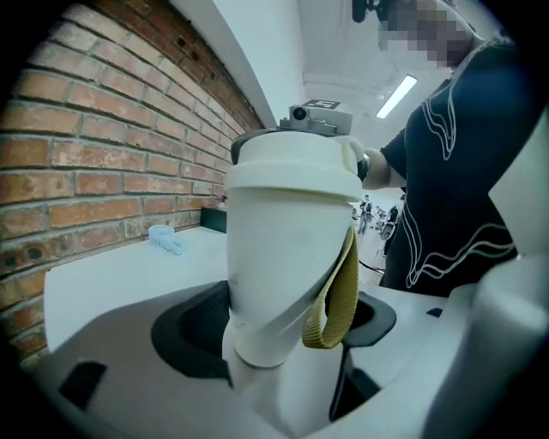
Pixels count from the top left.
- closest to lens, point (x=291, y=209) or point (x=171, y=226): Point (x=291, y=209).
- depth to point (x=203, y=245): 337 millimeters.
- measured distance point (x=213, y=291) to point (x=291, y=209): 63 millimeters.
